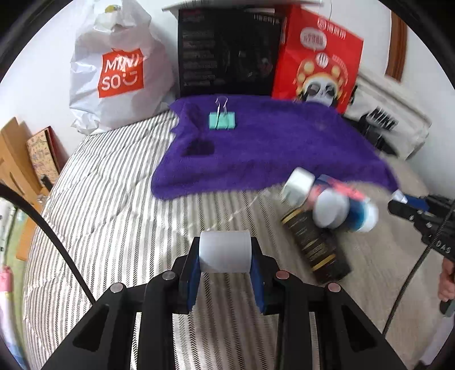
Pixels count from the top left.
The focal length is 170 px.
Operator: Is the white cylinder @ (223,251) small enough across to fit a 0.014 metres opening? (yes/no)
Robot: no
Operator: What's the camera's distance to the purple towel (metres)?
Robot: 0.268 metres
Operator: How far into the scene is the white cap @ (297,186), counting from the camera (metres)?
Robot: 0.168 metres
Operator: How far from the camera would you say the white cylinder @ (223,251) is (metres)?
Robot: 0.098 metres
